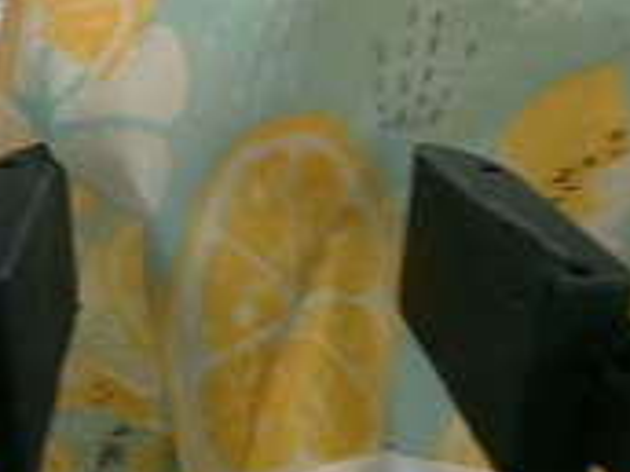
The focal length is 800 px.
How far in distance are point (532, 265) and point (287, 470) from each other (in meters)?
0.06

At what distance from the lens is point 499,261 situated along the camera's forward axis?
0.09m

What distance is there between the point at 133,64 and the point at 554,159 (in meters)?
0.09

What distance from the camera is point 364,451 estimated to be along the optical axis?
123 mm

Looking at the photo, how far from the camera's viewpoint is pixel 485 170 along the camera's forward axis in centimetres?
10.8

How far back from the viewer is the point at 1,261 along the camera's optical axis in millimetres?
78

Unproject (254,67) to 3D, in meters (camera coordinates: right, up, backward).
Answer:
(-0.009, 0.025, -0.117)

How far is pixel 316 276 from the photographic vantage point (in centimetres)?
13.7

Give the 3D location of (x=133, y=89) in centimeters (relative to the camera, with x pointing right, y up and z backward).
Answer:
(-2.6, 2.1, -11.3)

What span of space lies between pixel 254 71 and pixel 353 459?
60mm

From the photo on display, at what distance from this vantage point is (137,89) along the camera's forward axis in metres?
0.11

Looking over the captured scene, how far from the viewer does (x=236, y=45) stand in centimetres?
11.4

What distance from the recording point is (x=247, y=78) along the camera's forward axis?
4.60 inches

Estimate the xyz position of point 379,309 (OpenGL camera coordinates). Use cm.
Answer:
(1.0, -1.2, -13.5)

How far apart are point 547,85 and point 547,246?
79 millimetres

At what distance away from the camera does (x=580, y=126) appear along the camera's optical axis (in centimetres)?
15.9

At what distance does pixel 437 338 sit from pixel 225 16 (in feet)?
0.17
